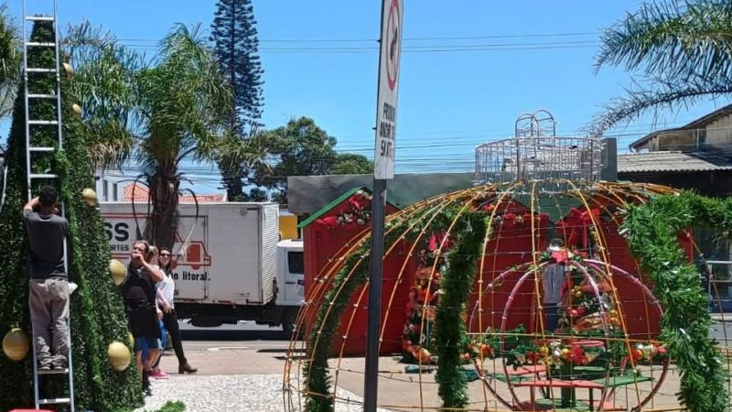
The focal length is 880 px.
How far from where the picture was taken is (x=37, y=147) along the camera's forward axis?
662 centimetres

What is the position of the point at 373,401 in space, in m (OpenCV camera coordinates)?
(0.03, 0.79, 3.57)

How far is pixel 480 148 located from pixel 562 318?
3.68 metres

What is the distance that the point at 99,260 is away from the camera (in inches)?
280

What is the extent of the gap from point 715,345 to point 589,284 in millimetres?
4222

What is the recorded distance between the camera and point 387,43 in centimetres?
346

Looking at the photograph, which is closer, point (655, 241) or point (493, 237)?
point (655, 241)

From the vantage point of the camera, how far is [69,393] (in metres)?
6.68

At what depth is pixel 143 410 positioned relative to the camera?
851 centimetres

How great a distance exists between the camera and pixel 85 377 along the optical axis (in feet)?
22.3

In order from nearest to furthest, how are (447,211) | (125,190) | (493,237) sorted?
(447,211), (493,237), (125,190)

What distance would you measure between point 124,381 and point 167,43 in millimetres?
8409

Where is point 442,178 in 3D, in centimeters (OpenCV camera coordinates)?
(120, -44, 1380)

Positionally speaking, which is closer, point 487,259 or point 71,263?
point 71,263

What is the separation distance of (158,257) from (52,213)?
206 inches

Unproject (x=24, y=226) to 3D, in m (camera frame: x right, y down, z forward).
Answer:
(-2.57, 0.16, 6.61)

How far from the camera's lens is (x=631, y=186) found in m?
6.12

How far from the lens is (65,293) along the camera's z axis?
6.52 metres

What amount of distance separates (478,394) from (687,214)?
18.0ft

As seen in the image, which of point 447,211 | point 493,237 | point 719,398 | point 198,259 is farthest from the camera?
point 198,259

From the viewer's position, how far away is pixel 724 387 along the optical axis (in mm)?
4461

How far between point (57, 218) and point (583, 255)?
216 inches
